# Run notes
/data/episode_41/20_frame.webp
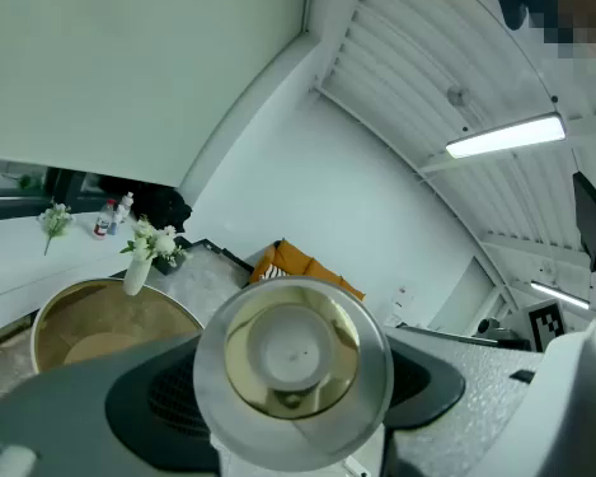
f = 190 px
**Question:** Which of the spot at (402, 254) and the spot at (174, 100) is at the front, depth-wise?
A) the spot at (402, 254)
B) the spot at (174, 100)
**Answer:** B) the spot at (174, 100)

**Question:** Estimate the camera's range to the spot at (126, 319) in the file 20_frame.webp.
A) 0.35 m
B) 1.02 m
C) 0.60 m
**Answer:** C) 0.60 m

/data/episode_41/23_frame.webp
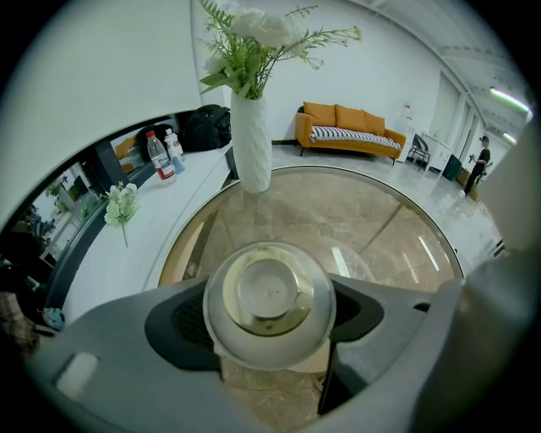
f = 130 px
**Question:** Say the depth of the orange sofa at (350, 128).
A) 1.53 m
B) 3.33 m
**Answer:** A) 1.53 m

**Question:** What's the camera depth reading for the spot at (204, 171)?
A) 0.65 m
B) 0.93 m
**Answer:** A) 0.65 m

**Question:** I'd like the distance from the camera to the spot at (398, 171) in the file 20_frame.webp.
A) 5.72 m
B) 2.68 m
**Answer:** B) 2.68 m

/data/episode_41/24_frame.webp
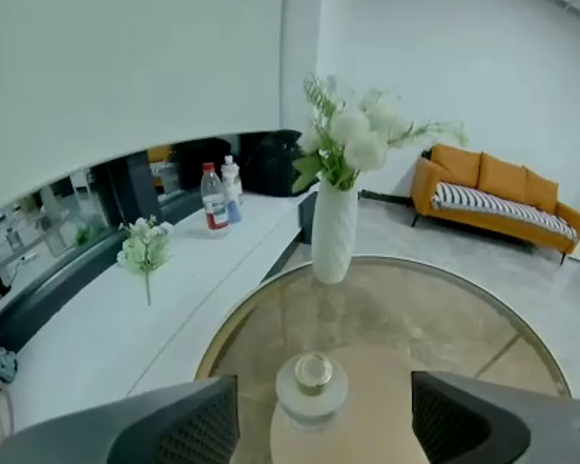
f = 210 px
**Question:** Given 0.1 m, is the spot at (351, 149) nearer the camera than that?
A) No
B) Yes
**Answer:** A) No

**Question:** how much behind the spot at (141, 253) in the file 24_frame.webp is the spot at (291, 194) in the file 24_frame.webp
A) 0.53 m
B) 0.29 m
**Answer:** A) 0.53 m

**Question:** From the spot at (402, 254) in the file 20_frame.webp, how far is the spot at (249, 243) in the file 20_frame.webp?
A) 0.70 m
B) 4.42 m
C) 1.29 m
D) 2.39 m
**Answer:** D) 2.39 m

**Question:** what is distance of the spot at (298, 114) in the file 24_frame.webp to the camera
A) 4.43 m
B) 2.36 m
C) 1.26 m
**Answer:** C) 1.26 m

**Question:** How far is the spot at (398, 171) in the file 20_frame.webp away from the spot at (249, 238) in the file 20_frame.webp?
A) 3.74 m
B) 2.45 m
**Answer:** B) 2.45 m

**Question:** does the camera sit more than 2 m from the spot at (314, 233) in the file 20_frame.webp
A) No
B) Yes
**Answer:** B) Yes

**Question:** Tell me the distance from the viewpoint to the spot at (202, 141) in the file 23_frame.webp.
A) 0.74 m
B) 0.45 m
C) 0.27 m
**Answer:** A) 0.74 m

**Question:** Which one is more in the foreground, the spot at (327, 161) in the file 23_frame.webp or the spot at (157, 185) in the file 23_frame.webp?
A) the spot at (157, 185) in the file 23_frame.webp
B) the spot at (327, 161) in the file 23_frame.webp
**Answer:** A) the spot at (157, 185) in the file 23_frame.webp

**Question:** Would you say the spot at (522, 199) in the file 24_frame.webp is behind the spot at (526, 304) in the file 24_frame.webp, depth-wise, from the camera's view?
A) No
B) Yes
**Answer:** B) Yes

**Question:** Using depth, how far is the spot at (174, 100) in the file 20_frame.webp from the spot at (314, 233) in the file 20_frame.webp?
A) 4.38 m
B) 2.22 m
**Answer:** B) 2.22 m

